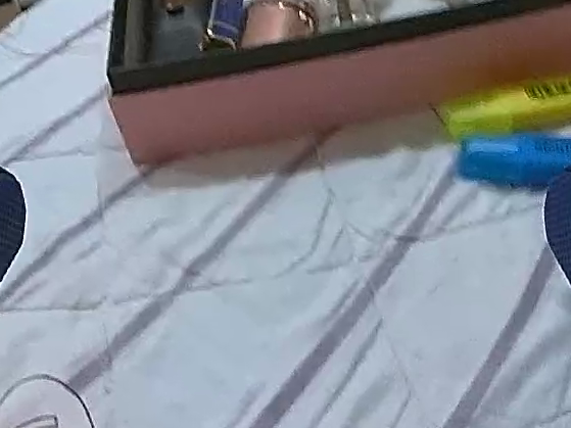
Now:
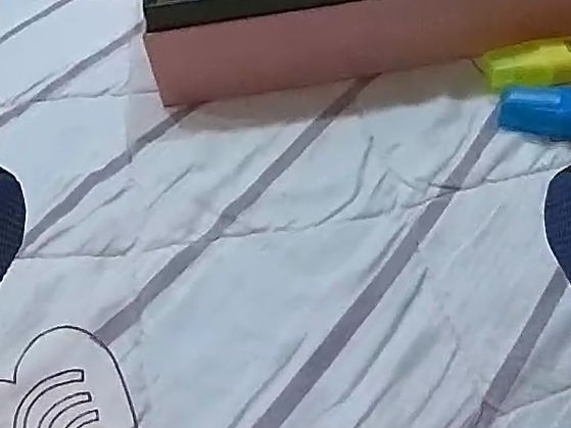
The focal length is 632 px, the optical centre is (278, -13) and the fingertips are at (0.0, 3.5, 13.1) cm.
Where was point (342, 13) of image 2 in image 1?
[303, 70]
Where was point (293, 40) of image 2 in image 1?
[257, 96]
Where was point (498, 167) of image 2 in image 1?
[456, 216]
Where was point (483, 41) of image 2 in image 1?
[444, 90]
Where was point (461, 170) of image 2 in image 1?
[419, 221]
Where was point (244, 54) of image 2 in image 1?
[210, 111]
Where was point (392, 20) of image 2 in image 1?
[353, 74]
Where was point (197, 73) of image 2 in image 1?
[165, 130]
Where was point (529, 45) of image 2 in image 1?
[489, 93]
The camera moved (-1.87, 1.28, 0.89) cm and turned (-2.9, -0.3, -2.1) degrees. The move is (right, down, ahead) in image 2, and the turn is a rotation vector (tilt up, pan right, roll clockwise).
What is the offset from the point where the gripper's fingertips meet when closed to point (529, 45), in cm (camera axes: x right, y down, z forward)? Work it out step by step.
Match in image 1: (489, 93)
Lens distortion: too large to triangulate
Depth by eye: about 29.7 cm
Right of the camera: about 12.6 cm
Down from the camera: about 2.9 cm
From the fingertips = (right, down, depth) - fingertips = (12.6, 2.9, 29.7) - (0.0, 3.5, 13.1) = (12.6, -0.6, 16.6) cm
Between the fingers? no
